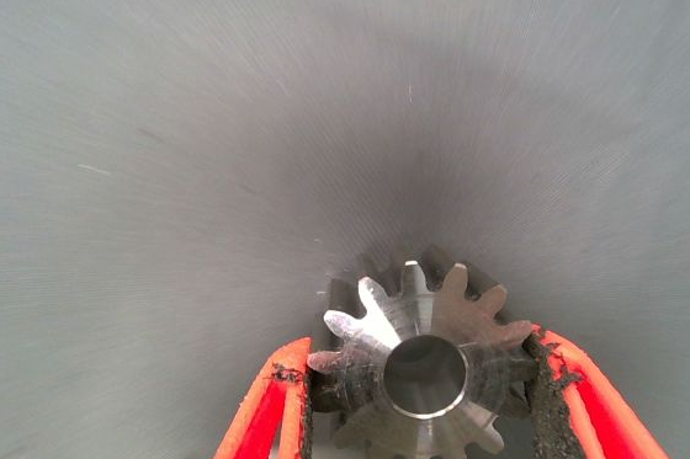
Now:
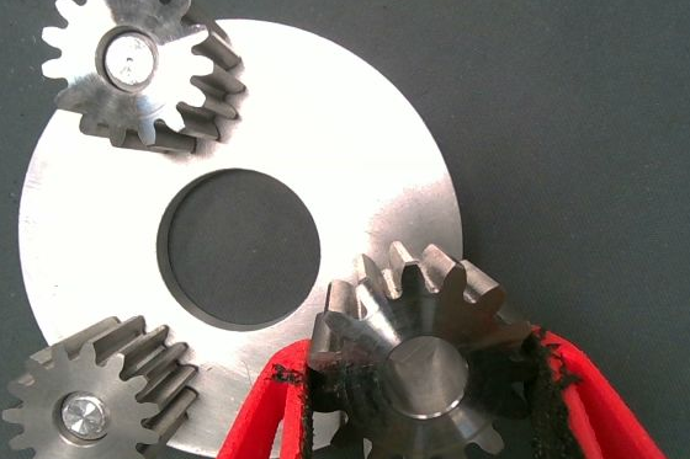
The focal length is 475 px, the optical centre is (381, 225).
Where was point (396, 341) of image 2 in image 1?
moved
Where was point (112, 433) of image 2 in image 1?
out of view
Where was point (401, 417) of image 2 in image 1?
moved
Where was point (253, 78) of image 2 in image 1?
out of view
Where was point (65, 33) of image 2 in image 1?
out of view
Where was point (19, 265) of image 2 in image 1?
out of view
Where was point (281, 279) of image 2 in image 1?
out of view
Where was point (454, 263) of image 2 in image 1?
moved
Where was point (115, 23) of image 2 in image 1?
out of view
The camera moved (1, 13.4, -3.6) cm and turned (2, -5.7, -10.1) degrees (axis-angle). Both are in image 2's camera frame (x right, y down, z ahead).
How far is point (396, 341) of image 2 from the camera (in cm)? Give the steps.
In image 1: it moved, so can't triangulate
Depth ≈ 8.2 cm
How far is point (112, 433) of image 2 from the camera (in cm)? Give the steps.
In image 1: out of view, so can't triangulate
Depth ≈ 12.4 cm
